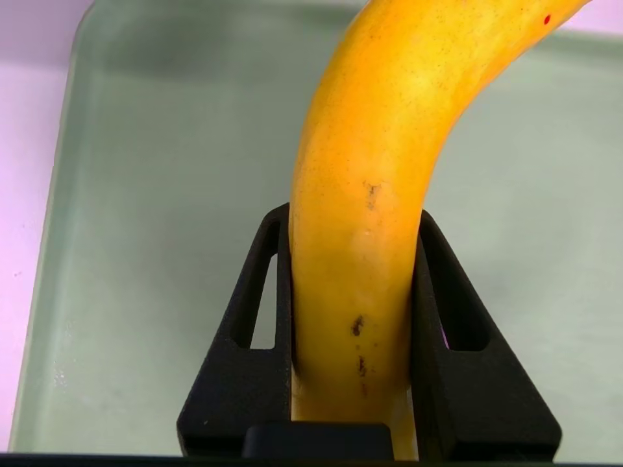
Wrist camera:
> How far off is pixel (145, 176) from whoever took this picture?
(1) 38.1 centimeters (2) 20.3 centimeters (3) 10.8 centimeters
2
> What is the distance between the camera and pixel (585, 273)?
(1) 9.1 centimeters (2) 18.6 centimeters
2
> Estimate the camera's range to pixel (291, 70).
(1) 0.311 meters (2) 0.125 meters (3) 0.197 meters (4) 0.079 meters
3
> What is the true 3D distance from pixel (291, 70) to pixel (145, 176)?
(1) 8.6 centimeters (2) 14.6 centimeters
1
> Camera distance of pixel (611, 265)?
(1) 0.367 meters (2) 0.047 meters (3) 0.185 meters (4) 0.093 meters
3
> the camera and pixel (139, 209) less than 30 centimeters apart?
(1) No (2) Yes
2
